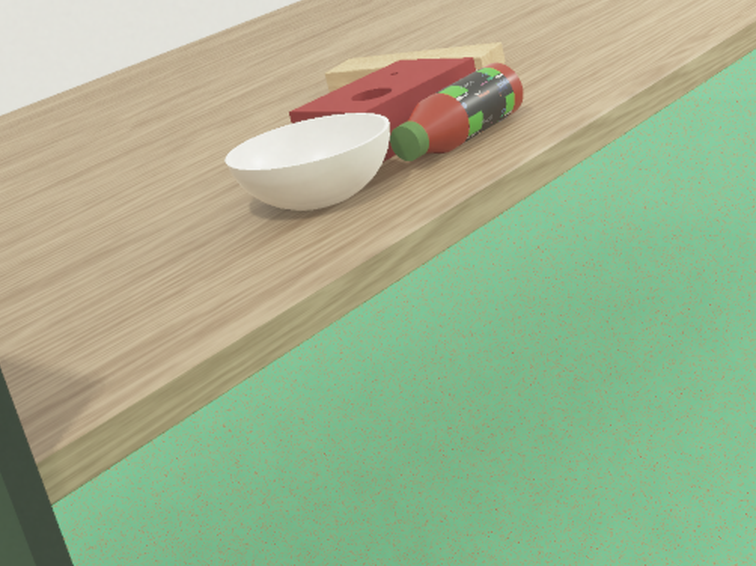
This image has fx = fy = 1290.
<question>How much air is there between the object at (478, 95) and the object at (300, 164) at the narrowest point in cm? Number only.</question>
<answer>0.6</answer>
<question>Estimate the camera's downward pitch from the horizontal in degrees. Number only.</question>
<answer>21</answer>
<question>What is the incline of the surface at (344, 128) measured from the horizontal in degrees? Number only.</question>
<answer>73</answer>
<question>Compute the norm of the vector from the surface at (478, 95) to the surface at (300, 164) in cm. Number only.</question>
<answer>19.7</answer>
